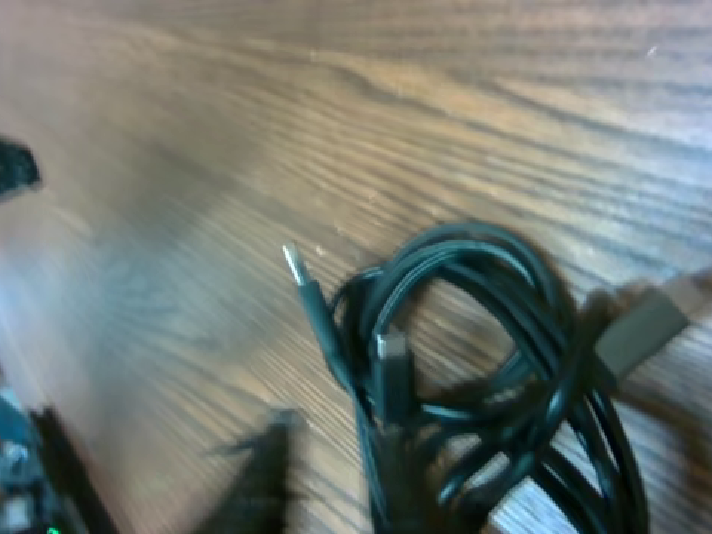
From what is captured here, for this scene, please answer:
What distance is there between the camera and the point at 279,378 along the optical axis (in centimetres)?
23.7

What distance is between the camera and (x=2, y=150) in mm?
174

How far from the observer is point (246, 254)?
0.251 m

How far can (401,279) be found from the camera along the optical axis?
177 mm

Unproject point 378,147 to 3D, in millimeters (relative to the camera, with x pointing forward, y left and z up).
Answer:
(194, -9, 48)

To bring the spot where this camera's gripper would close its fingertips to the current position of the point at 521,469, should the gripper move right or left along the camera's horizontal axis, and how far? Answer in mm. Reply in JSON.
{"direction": "right", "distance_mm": 49}

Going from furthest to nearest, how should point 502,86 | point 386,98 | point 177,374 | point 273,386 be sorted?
point 177,374 > point 273,386 > point 386,98 > point 502,86

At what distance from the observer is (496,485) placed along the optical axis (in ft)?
0.464

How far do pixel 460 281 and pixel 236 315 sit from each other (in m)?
0.139

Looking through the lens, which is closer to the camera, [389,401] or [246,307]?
[389,401]

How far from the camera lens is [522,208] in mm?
157

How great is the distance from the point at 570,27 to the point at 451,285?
89 mm

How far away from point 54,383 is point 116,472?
14.7 centimetres

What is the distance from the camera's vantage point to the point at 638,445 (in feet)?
0.450

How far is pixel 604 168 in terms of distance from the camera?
0.463 feet

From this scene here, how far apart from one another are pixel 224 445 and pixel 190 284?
9.6 centimetres

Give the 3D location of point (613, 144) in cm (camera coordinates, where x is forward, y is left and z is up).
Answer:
(13.9, -7.4, 3.5)

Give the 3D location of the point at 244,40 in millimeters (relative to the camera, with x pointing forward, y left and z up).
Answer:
(250, 59, 119)

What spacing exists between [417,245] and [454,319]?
0.030 m

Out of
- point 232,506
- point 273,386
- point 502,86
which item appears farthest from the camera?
point 273,386

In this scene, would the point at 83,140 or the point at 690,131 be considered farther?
the point at 83,140

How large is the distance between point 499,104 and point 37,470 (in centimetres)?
46.0

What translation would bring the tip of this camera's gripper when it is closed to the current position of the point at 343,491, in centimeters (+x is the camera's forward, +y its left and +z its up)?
(11.6, 0.3, -6.4)

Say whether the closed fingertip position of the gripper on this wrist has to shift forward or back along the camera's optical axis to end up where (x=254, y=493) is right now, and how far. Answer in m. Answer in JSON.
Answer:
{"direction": "back", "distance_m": 0.032}

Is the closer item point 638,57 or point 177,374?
point 638,57

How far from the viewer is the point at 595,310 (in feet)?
0.463

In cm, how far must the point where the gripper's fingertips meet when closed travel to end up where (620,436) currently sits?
8.3
